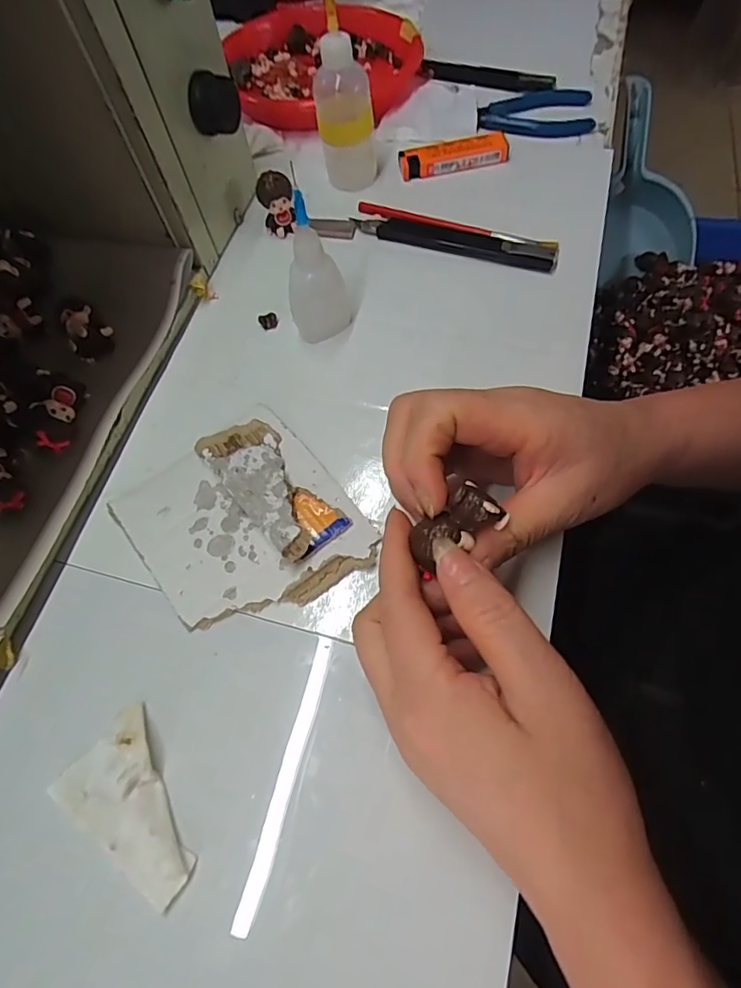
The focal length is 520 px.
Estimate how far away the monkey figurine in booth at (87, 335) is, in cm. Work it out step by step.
Endpoints: (62, 305), (108, 355)
Real size ≈ 4.1 cm
Apparent size = √((108 − 62)² + (355 − 305)²) = 68 px
Depth = focal length × real size / apparent size = 520 × 4.1 / 68 = 31.4 cm
